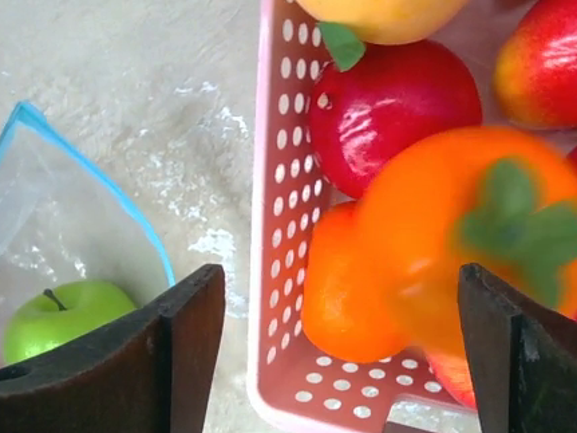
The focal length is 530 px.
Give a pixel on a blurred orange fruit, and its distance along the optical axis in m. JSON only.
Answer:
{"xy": [477, 232], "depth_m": 0.158}

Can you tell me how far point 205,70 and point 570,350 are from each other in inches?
10.65

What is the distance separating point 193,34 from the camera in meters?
0.31

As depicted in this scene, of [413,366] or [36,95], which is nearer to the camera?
[413,366]

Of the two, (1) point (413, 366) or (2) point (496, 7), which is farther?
(1) point (413, 366)

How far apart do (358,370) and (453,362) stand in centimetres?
10.8

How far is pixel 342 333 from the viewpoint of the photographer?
231 mm

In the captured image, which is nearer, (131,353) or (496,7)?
(131,353)

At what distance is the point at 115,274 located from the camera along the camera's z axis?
37.3 centimetres

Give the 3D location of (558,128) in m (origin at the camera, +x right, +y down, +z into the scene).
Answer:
(0.116, -0.038, 0.214)

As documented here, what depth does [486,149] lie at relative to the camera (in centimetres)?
16.6

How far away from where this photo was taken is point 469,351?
132mm

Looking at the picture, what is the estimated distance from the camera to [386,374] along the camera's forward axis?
0.884ft

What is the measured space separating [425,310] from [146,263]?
0.24 m

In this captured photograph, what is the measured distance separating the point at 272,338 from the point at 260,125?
102mm

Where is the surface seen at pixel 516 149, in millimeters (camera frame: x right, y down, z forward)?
(74, -22, 165)

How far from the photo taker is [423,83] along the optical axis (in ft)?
0.66

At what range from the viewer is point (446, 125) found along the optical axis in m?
0.20
